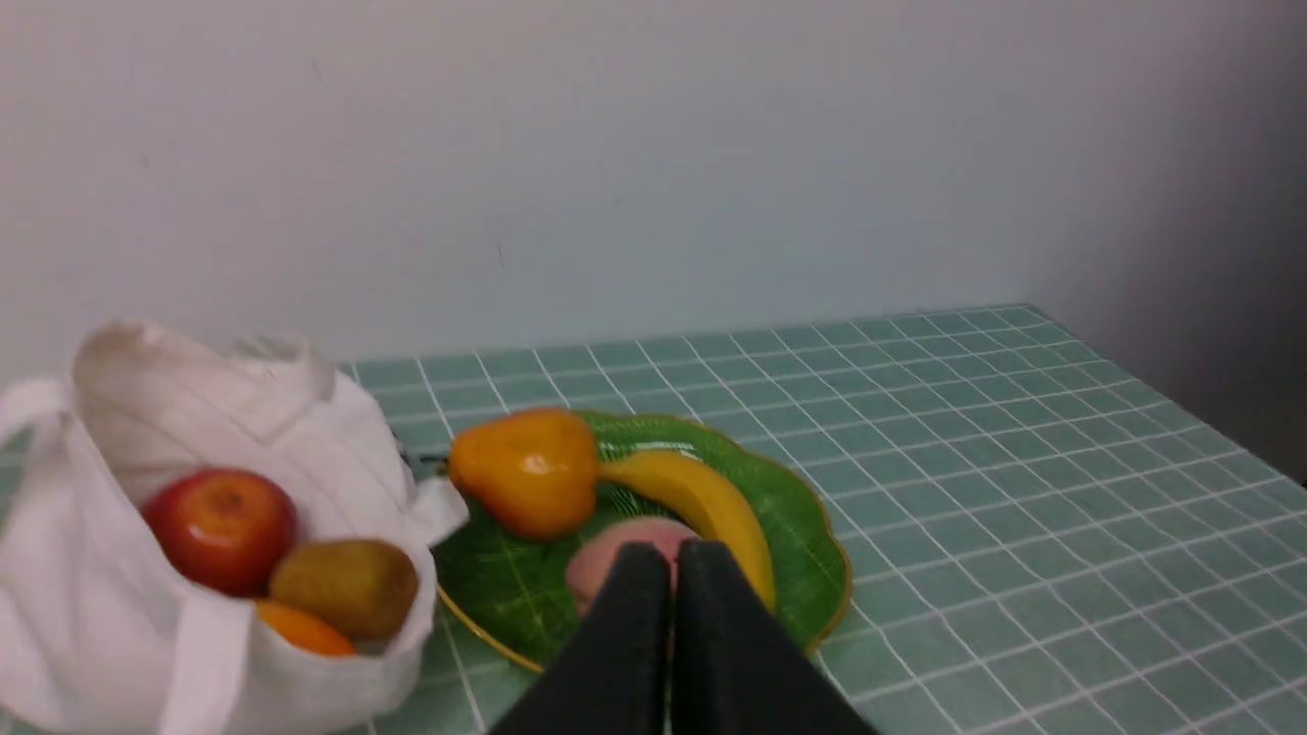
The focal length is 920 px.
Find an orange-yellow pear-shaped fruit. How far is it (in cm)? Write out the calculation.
Position in the image: (527, 472)
Opposite edges: (508, 416), (550, 538)
Apparent size = sqrt((550 - 508)**2 + (538 - 416)**2) = 129 px
Real size ~ 7.3 cm
Depth = focal length * real size / apparent size = 920 * 7.3 / 129 = 52.1 cm
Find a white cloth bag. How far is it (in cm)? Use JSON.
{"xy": [193, 397], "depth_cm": 50.4}
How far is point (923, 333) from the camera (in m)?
0.923
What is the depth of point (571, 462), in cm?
51.8
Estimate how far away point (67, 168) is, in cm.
55.1
